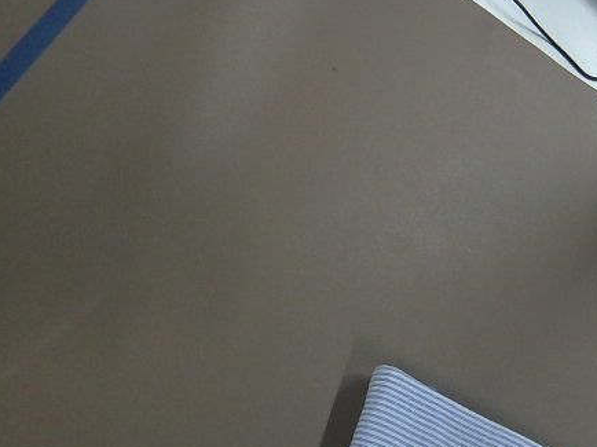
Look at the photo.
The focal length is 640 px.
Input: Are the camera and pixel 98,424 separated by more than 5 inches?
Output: yes
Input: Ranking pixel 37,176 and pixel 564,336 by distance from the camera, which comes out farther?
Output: pixel 564,336
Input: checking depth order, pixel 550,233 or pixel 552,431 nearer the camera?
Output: pixel 552,431
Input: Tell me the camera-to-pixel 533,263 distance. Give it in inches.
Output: 13.7 inches
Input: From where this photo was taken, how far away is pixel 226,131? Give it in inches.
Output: 11.9 inches
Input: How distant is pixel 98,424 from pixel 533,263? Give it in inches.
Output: 9.2 inches
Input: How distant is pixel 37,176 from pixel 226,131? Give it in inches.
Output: 3.3 inches
